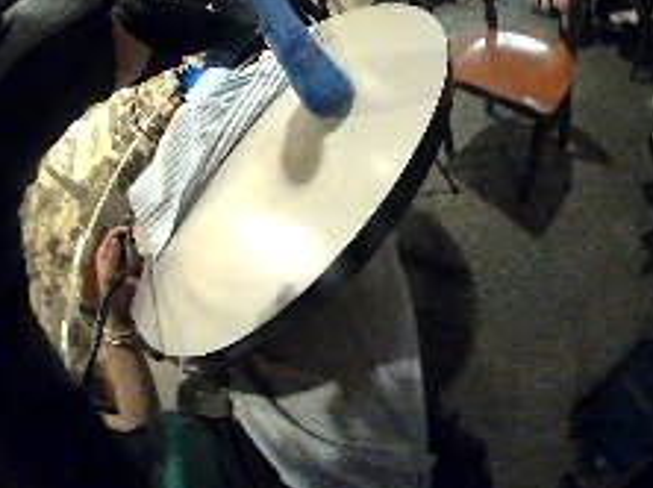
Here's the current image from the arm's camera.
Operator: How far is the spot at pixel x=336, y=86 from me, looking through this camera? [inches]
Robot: 6.6 inches
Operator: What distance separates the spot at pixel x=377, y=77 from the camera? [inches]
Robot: 6.3 inches
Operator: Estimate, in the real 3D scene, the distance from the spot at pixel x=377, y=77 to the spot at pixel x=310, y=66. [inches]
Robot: 2.6 inches
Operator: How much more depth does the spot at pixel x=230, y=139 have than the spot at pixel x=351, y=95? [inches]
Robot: 3.9 inches
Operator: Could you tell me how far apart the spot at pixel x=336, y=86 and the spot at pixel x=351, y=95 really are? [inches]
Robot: 0.6 inches
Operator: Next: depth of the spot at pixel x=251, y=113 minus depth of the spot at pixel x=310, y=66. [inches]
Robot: 4.0 inches
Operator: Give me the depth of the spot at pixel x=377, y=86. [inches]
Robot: 6.0 inches
